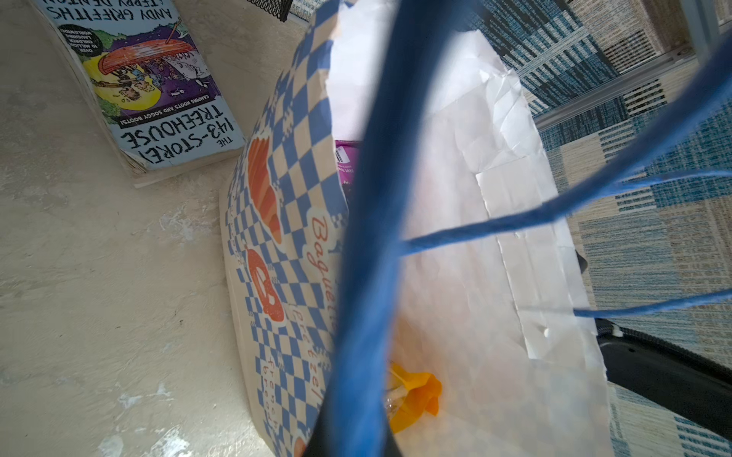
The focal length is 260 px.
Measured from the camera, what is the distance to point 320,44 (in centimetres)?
9.0

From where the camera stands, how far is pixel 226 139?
1.048ft

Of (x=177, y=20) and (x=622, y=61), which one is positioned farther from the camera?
(x=622, y=61)

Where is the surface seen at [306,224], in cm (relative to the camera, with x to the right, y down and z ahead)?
(-1.9, 0.1, 11.0)

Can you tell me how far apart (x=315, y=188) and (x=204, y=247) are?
261 millimetres

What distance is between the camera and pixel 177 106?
294mm

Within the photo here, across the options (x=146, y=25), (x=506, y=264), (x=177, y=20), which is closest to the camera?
(x=506, y=264)

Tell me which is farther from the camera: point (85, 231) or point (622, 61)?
point (622, 61)

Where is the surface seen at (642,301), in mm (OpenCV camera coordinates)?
(666, 172, 583)

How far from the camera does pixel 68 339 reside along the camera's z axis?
0.758ft

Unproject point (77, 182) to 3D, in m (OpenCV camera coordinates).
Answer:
(-0.274, -0.036, 0.255)

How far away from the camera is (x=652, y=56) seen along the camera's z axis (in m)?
0.583

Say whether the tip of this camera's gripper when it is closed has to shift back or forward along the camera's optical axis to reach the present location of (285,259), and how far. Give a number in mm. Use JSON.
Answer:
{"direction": "forward", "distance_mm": 43}

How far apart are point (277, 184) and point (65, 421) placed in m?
0.294

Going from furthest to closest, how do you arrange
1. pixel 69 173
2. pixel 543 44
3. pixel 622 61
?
pixel 622 61 → pixel 543 44 → pixel 69 173

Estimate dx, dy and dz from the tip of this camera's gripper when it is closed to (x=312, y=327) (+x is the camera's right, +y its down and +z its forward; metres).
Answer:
(-0.019, -0.001, 0.034)

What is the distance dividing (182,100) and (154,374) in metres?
0.279

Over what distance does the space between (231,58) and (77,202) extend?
0.834ft

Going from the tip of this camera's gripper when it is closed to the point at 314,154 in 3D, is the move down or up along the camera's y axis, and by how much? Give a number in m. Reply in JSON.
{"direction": "up", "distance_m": 0.074}

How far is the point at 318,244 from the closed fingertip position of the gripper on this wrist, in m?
0.045

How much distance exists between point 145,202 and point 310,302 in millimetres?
265

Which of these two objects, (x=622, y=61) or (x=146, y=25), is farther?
(x=622, y=61)

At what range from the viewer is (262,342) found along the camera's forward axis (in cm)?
21.0

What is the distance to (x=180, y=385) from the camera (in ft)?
0.873

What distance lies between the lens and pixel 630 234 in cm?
61.1

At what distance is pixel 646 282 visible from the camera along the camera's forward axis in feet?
1.910

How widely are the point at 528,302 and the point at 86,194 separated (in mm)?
435
